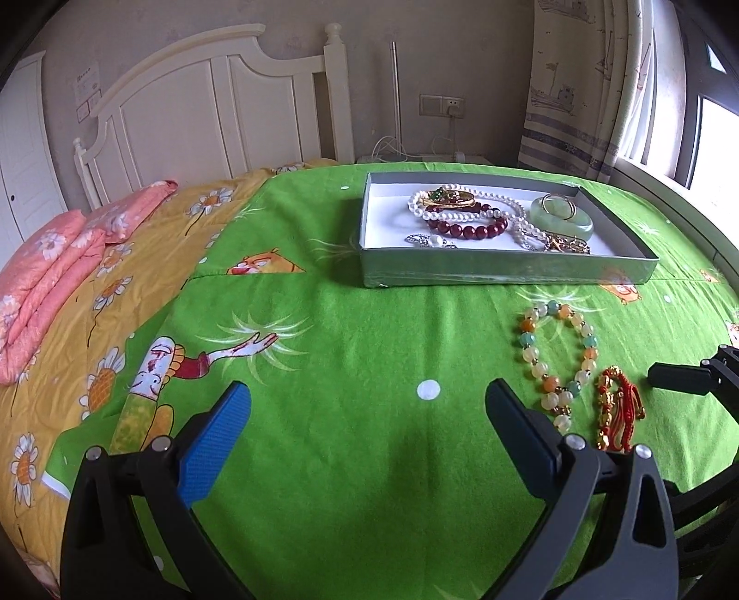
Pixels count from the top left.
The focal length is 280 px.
d(the grey tray at <508, 273>, the white headboard at <208, 106>): 121.9 centimetres
the grey tray at <508, 273> z distance from camera: 18.5 centimetres
nearer to lens (the spot at <185, 164> / the white headboard at <208, 106>): the white headboard at <208, 106>
the yellow flowered quilt at <138, 276> z distance from camera: 54.5 centimetres
